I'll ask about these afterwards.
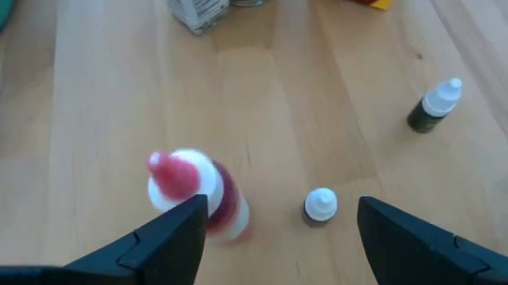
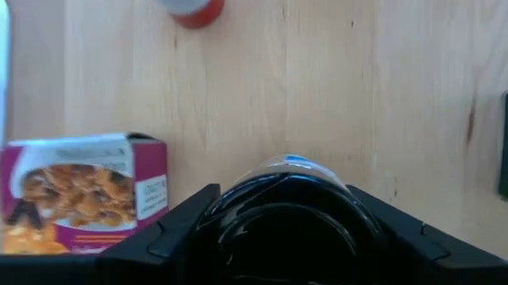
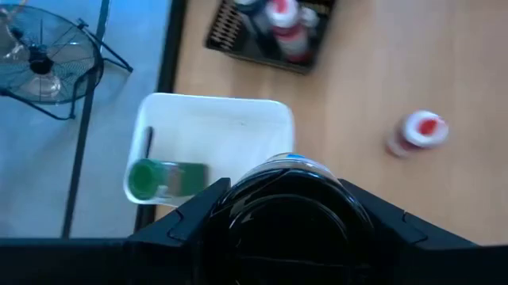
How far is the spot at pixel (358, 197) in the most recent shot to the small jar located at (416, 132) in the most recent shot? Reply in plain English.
From the spot at pixel (358, 197) in the most recent shot to the small jar located at (416, 132) in the most recent shot it is 16.9 centimetres.
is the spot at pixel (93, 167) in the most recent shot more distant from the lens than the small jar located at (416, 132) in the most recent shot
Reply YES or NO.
YES
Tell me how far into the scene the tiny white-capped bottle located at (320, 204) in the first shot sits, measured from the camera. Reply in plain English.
Looking through the camera, the tiny white-capped bottle located at (320, 204) in the first shot is about 16.2 centimetres away.
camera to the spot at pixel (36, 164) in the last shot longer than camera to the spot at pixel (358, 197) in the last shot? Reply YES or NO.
YES
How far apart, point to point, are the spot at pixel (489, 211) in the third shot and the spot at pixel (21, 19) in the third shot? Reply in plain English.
The estimated distance from the spot at pixel (21, 19) in the third shot to the spot at pixel (489, 211) in the third shot is 182.1 centimetres.
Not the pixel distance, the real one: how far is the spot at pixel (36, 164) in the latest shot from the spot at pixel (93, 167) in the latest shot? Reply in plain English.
The actual distance between the spot at pixel (36, 164) in the latest shot and the spot at pixel (93, 167) in the latest shot is close to 50.1 centimetres.
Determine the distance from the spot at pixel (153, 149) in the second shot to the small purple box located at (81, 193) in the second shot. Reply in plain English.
The spot at pixel (153, 149) in the second shot and the small purple box located at (81, 193) in the second shot sit about 4.1 centimetres from each other.
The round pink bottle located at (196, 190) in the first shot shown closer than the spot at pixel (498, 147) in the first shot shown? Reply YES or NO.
YES
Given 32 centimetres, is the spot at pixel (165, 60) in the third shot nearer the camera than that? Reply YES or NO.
NO
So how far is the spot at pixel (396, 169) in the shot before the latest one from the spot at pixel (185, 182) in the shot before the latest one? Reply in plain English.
The spot at pixel (185, 182) in the shot before the latest one lies at a distance from the spot at pixel (396, 169) in the shot before the latest one of about 12.0 centimetres.
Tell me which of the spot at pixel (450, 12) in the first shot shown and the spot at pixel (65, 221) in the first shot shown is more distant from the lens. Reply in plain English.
Comparing how far the spot at pixel (450, 12) in the first shot shown and the spot at pixel (65, 221) in the first shot shown are from the camera, the farther is the spot at pixel (450, 12) in the first shot shown.
